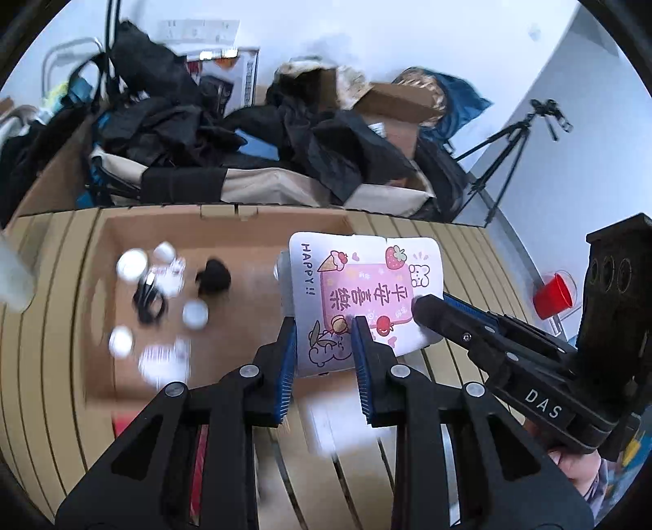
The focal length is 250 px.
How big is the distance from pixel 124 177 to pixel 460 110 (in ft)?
3.256

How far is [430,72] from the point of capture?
640 millimetres

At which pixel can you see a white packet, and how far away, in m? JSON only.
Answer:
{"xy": [362, 285], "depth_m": 0.134}

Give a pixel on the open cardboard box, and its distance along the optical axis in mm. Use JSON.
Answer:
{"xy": [228, 228], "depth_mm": 289}

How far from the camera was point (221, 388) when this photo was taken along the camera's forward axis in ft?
0.218

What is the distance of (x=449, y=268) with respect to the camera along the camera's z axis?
0.466m

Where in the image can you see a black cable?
(149, 301)

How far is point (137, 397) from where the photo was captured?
176 mm

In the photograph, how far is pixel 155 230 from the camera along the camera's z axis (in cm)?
24.7

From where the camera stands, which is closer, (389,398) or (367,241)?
(389,398)

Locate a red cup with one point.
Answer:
[551,293]

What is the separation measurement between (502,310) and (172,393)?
61.4 centimetres

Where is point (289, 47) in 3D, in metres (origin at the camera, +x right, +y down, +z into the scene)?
(-0.103, -0.639, 0.548)

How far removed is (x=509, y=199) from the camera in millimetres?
1851

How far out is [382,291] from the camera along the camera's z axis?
0.458 ft

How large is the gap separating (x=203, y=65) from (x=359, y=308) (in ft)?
2.382

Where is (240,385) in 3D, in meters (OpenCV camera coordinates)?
(-0.026, 0.039, 0.069)

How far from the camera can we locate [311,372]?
123mm

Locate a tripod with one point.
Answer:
(523, 128)

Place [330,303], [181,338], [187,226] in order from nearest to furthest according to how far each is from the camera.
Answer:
[330,303] → [181,338] → [187,226]

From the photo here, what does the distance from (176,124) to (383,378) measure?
475 millimetres

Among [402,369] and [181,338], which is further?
[181,338]
